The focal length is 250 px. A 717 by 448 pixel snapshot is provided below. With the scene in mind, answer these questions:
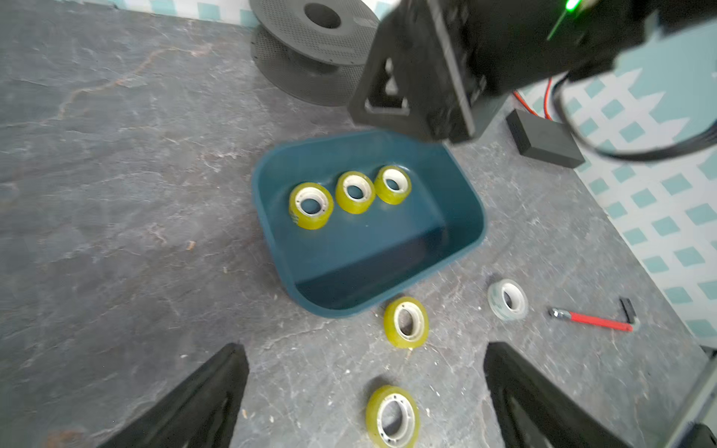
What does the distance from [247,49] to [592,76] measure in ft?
1.39

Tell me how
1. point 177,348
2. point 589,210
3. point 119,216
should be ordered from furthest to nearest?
point 589,210 > point 119,216 > point 177,348

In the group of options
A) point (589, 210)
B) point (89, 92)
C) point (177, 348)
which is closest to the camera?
point (177, 348)

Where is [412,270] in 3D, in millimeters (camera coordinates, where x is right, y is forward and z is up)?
(62, 304, -60)

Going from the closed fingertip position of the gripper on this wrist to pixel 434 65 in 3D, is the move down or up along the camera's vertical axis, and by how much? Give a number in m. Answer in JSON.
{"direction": "up", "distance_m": 0.111}

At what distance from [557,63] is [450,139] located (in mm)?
49

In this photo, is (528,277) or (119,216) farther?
(528,277)

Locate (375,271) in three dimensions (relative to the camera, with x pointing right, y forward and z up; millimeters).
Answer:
(17, 287, -59)

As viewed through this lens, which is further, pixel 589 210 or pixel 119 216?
pixel 589 210

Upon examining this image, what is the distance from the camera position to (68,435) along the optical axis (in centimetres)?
16.8

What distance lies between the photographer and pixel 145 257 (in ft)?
0.74

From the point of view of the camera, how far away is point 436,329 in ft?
0.94

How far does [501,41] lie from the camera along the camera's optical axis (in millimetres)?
108

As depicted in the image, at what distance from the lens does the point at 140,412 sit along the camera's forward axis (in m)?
0.18

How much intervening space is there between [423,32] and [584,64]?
0.216ft

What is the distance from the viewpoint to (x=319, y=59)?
31.8 centimetres

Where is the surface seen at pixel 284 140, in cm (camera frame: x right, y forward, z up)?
(-10.1, 33.0, 9.4)

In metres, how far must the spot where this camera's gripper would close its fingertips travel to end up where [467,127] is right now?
0.10

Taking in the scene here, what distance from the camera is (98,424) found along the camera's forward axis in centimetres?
17.4

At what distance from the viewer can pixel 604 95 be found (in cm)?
54.7

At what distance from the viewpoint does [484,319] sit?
0.31m

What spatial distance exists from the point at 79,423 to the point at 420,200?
368 mm

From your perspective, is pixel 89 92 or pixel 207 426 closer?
pixel 207 426

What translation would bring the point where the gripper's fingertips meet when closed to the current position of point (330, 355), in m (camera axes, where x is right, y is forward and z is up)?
(-0.030, 0.144, -0.074)

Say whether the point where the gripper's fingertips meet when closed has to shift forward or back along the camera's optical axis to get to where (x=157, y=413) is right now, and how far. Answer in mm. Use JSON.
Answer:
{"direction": "back", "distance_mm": 33}

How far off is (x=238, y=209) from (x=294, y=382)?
17.0 cm

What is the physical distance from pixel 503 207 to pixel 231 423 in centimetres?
44.3
